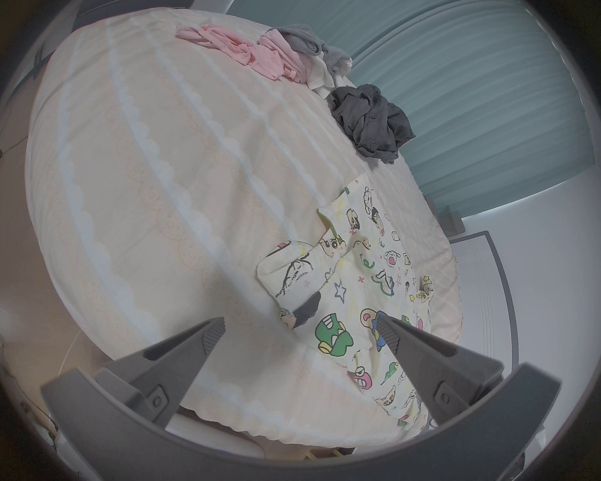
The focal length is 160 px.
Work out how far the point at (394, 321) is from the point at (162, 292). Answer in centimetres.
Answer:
14.8
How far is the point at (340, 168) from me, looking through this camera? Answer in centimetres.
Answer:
28.3
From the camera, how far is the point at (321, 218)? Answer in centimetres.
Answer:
21.3
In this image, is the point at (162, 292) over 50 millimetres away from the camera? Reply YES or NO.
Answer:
YES
